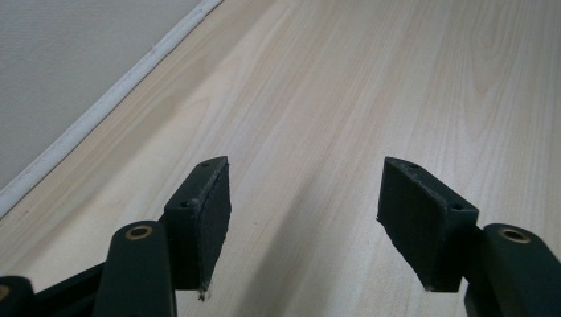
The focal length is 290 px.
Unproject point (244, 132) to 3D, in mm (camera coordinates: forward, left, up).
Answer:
(180, 23, 16)

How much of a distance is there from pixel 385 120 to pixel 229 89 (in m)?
0.106

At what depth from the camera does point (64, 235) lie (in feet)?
0.485

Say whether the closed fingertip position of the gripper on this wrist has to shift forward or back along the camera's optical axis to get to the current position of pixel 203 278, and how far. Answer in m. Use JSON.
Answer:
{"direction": "back", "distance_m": 0.041}

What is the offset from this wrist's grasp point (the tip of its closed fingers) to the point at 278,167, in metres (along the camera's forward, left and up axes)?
(0.057, 0.011, 0.002)

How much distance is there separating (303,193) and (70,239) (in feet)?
0.409

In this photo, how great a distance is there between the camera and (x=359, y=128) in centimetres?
18.6

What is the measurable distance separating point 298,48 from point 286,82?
35mm

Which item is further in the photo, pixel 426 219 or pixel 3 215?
pixel 3 215

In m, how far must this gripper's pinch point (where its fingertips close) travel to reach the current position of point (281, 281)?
0.063

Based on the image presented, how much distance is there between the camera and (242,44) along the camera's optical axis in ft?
0.701

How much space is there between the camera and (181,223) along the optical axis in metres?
0.068

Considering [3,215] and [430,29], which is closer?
[3,215]

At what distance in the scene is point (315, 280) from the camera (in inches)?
5.69

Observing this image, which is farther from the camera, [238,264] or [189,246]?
[238,264]

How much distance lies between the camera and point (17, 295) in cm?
5.1

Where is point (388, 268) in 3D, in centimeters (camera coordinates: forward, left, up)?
(14.8, -5.6, -5.7)

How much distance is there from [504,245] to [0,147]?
0.199m

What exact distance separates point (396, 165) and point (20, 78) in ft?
0.542

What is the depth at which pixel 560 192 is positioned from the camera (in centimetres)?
17.3

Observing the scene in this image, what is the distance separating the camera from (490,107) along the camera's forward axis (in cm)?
19.9

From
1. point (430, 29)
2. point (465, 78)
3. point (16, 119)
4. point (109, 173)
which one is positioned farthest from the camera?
point (430, 29)

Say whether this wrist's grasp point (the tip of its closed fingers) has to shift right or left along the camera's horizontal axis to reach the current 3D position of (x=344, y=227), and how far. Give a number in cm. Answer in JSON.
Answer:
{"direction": "right", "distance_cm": 2.5}

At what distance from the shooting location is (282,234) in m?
0.154

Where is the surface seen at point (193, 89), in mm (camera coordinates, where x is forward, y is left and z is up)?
(193, 58, 47)

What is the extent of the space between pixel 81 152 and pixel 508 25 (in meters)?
0.335

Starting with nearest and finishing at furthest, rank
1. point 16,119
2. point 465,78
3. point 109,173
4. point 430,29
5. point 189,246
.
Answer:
1. point 189,246
2. point 16,119
3. point 109,173
4. point 465,78
5. point 430,29
